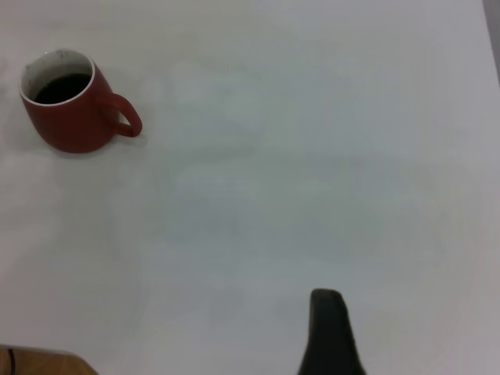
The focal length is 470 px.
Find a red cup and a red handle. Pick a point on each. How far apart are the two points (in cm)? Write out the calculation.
Red cup: pixel (79, 124), depth ~ 52.1 cm
Red handle: pixel (113, 101), depth ~ 51.5 cm
Gap in the image plane ~ 4.6 cm
Depth gap = 52.1 - 51.5 = 0.6 cm
Distance = sqrt(gap in the image plane**2 + depth gap**2) = sqrt(4.6**2 + 0.6**2) = 4.6 cm
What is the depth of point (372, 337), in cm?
46.9
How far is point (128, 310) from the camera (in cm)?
48.2
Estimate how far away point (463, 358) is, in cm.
45.9
